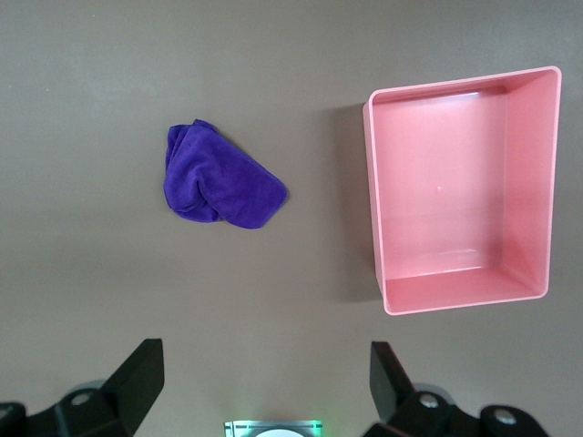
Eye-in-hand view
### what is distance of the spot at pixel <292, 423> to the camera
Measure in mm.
Looks like 706 mm.

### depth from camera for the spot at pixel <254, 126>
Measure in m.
It's 0.558 m away.

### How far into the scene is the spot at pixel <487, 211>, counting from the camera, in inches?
I'd estimate 23.1 in.

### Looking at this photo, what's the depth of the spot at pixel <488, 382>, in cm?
67.7 cm.

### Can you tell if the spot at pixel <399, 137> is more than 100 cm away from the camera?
nope

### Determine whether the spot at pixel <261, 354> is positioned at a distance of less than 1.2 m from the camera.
yep

